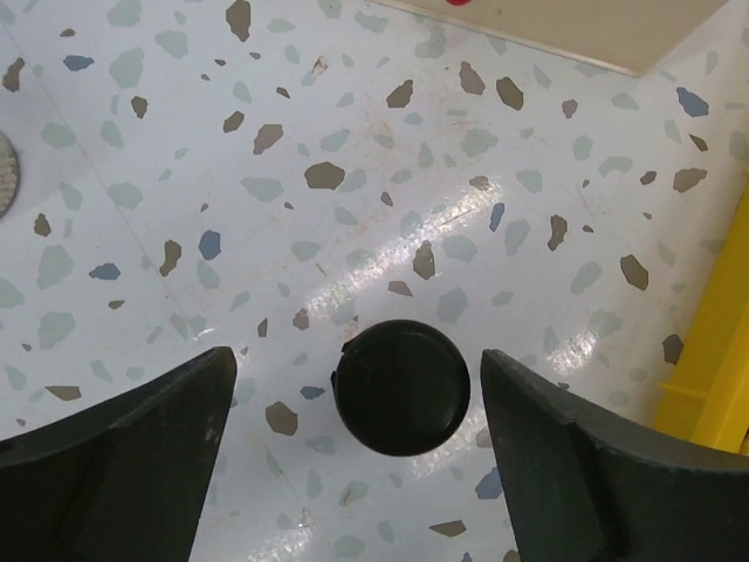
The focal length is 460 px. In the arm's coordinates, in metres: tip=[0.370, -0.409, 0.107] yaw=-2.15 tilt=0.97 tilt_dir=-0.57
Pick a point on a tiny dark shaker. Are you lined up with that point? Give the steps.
Tiny dark shaker: at (400, 388)
Spot straight below the gripper: (356, 360)
Gap right in the picture ≈ 0.013 m
Gap up in the picture ≈ -0.007 m
Picture right, in the arm's axes = (cos(yaw), sin(yaw)) = (cos(-2.15), sin(-2.15)) = (-0.547, -0.837)
Picture up, in the arm's axes = (-sin(yaw), cos(yaw)) = (0.837, -0.547)
Move = gap right · picture right + gap up · picture up = 0.013 · (-0.547, -0.837) + (-0.007) · (0.837, -0.547) = (-0.013, -0.007) m
Goal = tip + move = (0.370, -0.409) + (-0.013, -0.007) = (0.357, -0.416) m
Length of the move = √((-0.013)² + (-0.007)²) = 0.015 m
Lined up (within 0.02 m)? 0.015 < 0.02, so yes
